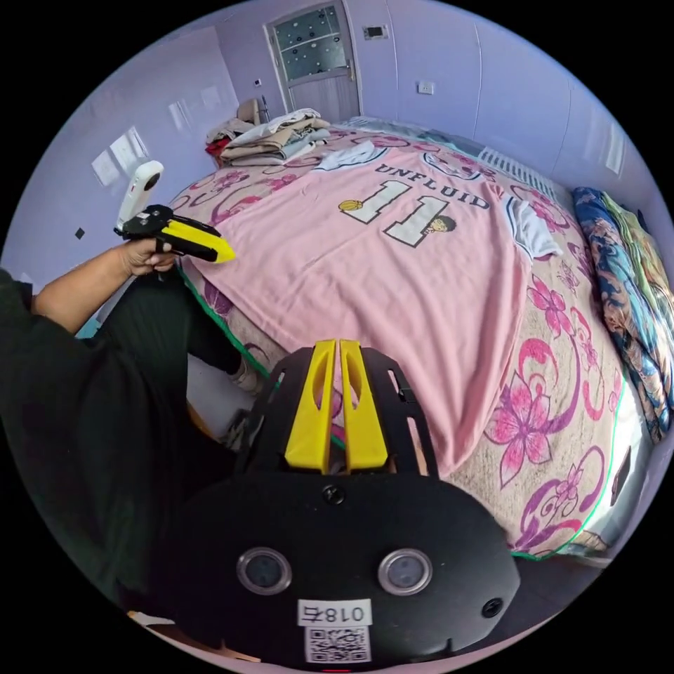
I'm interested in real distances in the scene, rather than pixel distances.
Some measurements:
### What is the distance between the spot at pixel (432,334) and the spot at pixel (246,385), measured point to point?
69.7 centimetres.

### Give an estimate of the distance between the spot at pixel (514,380) and the spot at pixel (328,349).
22.0 centimetres.

### I'd like to know which is nearer the camera: the spot at pixel (246,385) or the spot at pixel (328,349).
The spot at pixel (328,349).

### The spot at pixel (432,334) is how far from the camera?
20.6 centimetres.

### What distance is the spot at pixel (321,206) from the camera at?
32.9 centimetres.

### Depth of the spot at pixel (320,448) from the viewer?
6.2 centimetres.

